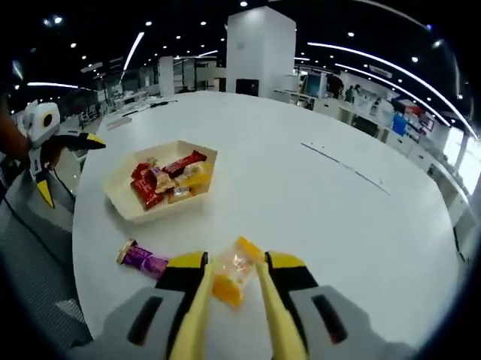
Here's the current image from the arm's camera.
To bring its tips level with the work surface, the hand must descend 4.8 cm.
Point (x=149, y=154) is 2.2 cm above the work surface.
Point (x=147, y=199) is 1.8 cm above the work surface.
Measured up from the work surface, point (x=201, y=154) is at 2.0 cm.
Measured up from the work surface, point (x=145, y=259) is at 1.5 cm.
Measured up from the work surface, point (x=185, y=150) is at 1.7 cm.
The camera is 17.1 cm above the work surface.
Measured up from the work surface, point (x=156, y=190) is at 2.3 cm.
